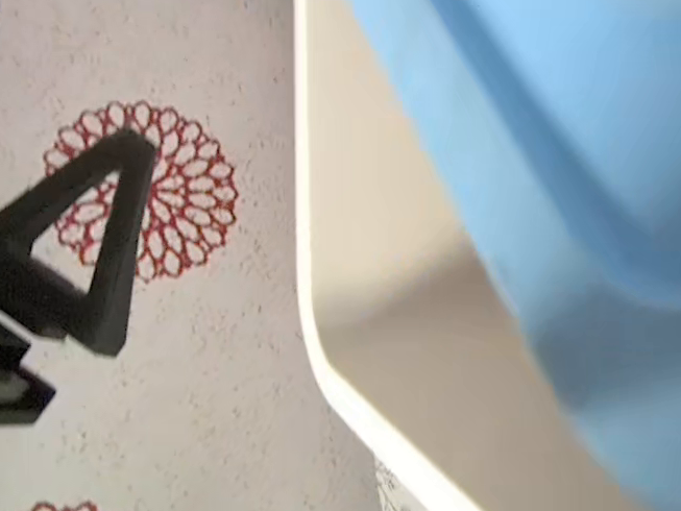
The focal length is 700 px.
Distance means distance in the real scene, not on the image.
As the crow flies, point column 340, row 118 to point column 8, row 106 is 574 millimeters.
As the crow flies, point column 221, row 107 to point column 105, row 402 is 297 millimeters.
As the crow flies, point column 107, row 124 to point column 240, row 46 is 160 millimeters.
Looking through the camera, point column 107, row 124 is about 750 millimeters away.
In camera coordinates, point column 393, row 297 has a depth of 248 millimeters.
